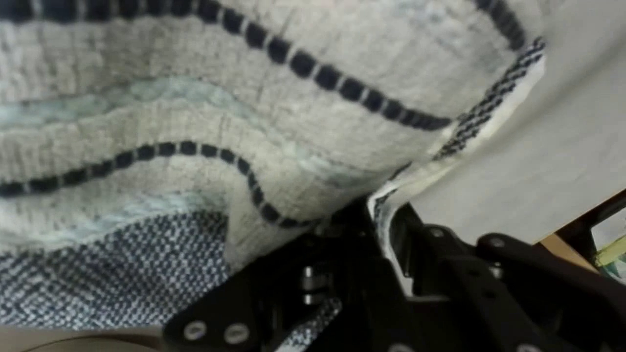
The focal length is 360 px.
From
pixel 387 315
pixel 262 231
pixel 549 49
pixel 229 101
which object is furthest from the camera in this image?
pixel 549 49

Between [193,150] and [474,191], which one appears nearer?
[193,150]

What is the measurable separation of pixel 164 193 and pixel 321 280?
60 mm

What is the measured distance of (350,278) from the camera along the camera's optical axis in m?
0.10

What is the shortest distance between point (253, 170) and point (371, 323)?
64mm

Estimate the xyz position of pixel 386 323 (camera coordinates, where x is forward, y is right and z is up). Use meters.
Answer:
(0.076, 0.015, -0.031)

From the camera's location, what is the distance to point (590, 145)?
0.706 feet

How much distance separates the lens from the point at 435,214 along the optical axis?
214 mm

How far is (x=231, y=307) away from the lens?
90mm

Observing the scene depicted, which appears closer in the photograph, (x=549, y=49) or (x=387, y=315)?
(x=387, y=315)

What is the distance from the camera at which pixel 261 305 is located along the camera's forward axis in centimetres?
9.3

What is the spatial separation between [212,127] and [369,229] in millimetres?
65

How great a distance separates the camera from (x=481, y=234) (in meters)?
0.25

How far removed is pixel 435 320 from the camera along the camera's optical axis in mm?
88

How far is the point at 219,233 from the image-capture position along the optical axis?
13.2cm

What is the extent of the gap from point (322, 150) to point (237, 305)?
2.13 inches

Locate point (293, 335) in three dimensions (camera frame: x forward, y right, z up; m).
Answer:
(0.116, -0.007, -0.051)
